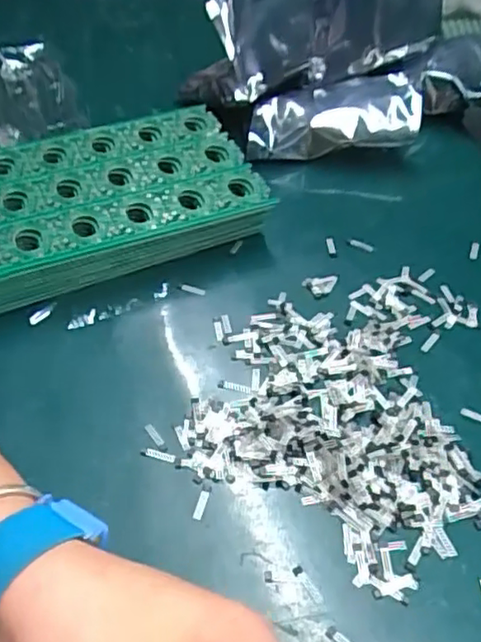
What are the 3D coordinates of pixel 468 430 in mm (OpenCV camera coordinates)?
(115, 55, 327)

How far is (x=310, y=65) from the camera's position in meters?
0.487

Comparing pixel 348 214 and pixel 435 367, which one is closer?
pixel 435 367

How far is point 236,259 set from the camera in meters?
0.413

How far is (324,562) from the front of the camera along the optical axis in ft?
0.924

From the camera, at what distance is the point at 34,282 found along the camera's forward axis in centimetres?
35.7

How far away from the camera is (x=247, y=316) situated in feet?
1.222

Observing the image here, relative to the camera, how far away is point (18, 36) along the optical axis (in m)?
0.586

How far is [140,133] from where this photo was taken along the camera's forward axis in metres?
0.434

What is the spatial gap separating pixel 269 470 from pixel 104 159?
0.233 meters

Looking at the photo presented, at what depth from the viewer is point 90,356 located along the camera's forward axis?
35.1 cm

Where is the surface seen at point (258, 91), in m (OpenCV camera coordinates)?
(0.013, -0.177, 0.492)

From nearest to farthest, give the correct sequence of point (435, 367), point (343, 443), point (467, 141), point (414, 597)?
point (414, 597), point (343, 443), point (435, 367), point (467, 141)

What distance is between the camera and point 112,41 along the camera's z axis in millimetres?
634

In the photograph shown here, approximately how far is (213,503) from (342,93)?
0.327 metres

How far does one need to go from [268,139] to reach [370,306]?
164 millimetres

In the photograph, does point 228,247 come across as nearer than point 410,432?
No

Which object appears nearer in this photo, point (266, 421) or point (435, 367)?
point (266, 421)

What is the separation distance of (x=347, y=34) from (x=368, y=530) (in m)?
0.374

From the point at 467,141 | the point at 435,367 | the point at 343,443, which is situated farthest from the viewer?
the point at 467,141

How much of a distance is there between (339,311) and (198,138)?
0.158 metres

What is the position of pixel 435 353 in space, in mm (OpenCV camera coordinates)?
(108, 18, 360)

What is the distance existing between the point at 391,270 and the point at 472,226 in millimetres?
75
